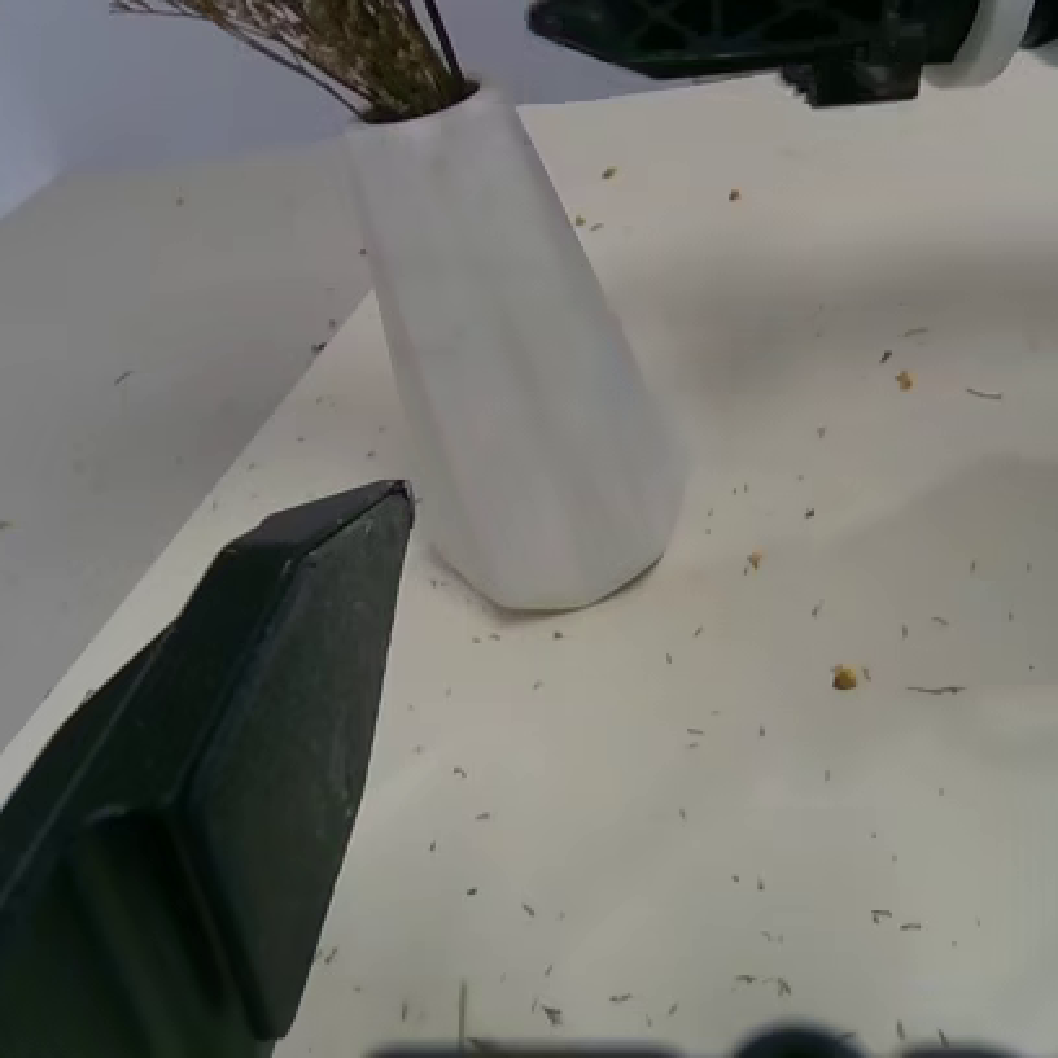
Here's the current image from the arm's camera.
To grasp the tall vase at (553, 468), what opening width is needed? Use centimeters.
6.0 cm.
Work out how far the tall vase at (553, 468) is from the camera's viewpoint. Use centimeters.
27.1 cm.
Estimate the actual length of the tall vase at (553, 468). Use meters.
0.139 m.
